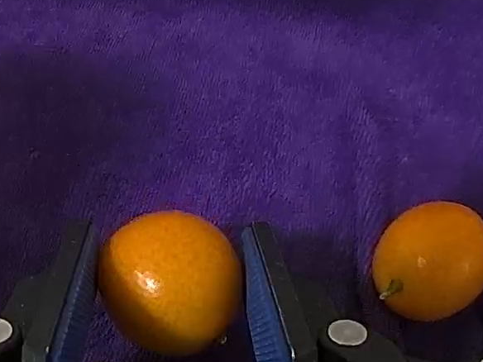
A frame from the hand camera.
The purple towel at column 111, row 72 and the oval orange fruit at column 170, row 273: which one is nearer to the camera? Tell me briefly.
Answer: The oval orange fruit, by the look of it.
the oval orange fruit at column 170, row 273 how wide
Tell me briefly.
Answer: Just about 3.1 cm.
